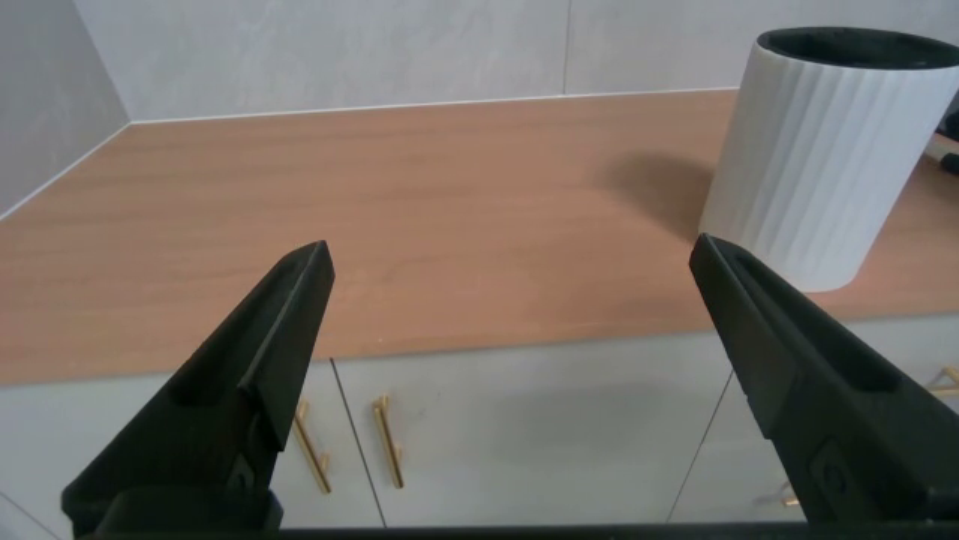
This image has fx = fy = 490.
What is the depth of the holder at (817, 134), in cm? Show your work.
Physical size ~ 15.2 cm
Opposite edges: (739, 91), (906, 183)
Apparent size = sqrt((906 - 739)**2 + (183 - 91)**2) = 191 px
Depth = focal length * physical size / apparent size = 490 * 15.2 / 191 = 39.0 cm
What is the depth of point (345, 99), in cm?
87.8
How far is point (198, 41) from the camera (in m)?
0.79
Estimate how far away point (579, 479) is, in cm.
62.6
